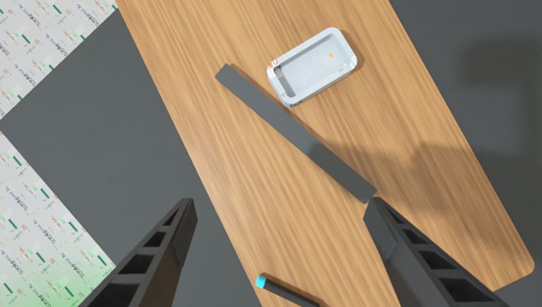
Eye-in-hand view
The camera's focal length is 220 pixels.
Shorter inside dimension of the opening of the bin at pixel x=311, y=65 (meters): 0.037
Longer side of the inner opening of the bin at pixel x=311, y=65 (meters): 0.073
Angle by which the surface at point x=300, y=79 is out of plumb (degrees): 90
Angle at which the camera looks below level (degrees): 87
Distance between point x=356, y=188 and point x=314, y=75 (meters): 0.127
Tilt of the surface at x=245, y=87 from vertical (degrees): 90
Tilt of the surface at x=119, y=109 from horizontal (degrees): 0
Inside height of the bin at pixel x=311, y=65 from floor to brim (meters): 0.011
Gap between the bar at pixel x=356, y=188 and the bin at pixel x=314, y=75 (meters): 0.007
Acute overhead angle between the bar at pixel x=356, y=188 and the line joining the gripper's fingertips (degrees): 41
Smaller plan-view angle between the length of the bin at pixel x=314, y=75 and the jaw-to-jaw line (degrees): 30
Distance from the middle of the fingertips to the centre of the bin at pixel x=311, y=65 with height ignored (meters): 0.129
